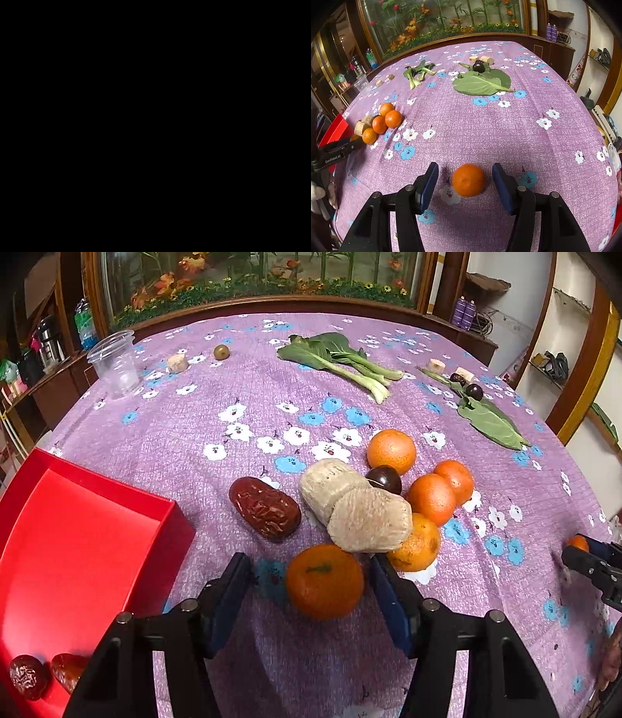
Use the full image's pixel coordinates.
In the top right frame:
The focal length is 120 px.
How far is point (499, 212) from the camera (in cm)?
9.9
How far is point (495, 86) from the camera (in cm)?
20.8
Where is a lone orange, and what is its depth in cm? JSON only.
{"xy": [468, 180], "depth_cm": 9.8}
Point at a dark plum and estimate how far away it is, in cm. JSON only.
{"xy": [478, 66], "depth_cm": 25.0}
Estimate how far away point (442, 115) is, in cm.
19.4
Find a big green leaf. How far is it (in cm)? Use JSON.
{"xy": [482, 82], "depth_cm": 21.6}
